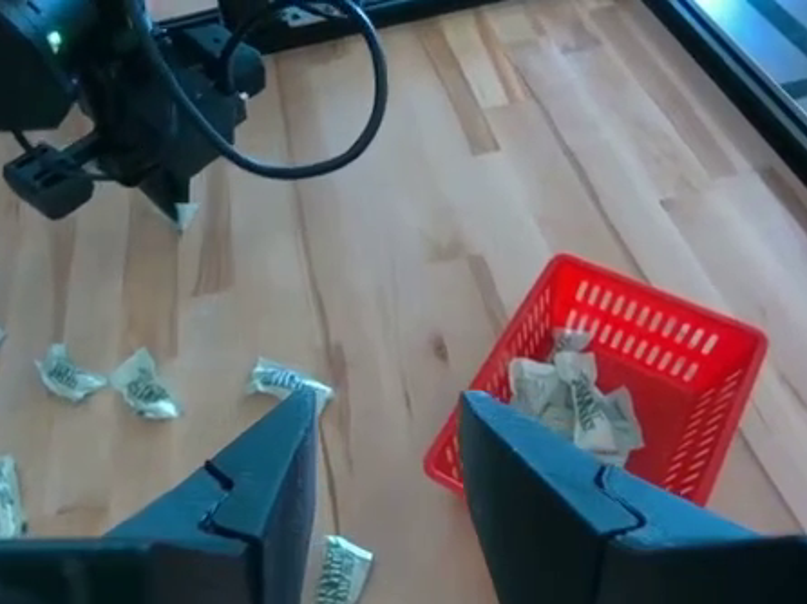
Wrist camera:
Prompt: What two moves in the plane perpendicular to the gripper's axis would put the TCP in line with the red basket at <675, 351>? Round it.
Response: 17 cm right; 7 cm down

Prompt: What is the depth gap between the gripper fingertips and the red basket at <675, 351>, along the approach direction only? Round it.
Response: Approx. 20 cm

